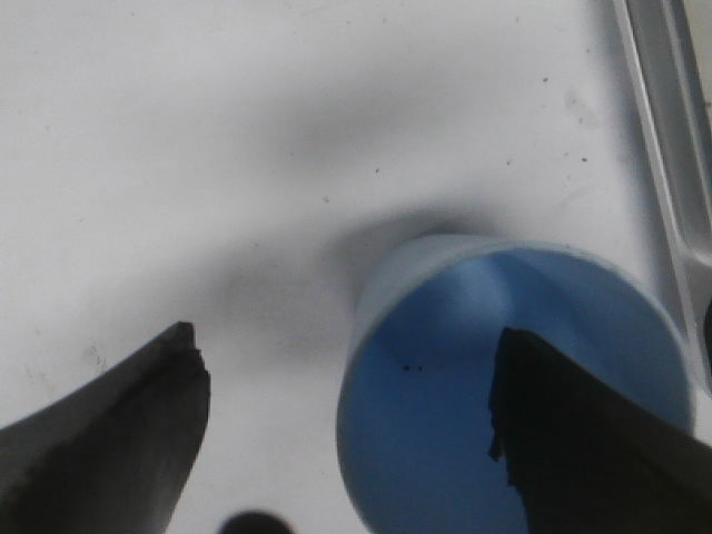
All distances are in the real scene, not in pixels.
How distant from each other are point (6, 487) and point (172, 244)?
130 mm

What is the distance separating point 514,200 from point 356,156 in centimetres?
5.7

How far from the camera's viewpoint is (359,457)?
0.135 meters

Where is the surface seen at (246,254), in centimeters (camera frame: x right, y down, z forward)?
(-3.8, 0.4, 18.8)

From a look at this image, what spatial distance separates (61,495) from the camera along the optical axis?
68 mm

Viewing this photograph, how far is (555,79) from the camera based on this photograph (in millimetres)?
187

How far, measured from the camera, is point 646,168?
19.1 cm

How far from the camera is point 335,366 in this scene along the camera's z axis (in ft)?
0.640

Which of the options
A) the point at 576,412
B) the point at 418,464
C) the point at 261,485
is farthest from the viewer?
the point at 261,485

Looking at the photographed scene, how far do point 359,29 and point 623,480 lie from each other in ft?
0.497

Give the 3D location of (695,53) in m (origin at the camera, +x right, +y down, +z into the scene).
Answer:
(0.095, -0.053, 0.154)

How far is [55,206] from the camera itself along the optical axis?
7.16 inches

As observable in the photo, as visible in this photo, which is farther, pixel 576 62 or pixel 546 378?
pixel 576 62

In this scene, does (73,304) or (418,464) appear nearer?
(418,464)

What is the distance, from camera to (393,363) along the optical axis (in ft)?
0.629

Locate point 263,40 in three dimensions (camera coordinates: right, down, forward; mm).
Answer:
(-31, -66, 180)

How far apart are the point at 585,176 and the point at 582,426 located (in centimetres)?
12.5

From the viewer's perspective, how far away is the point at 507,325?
0.638 feet

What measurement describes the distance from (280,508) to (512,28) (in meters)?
0.188

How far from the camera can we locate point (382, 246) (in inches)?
7.50

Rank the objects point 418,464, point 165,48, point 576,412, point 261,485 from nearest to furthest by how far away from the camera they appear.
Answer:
point 576,412, point 418,464, point 165,48, point 261,485

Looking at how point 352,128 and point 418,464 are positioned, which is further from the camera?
point 352,128
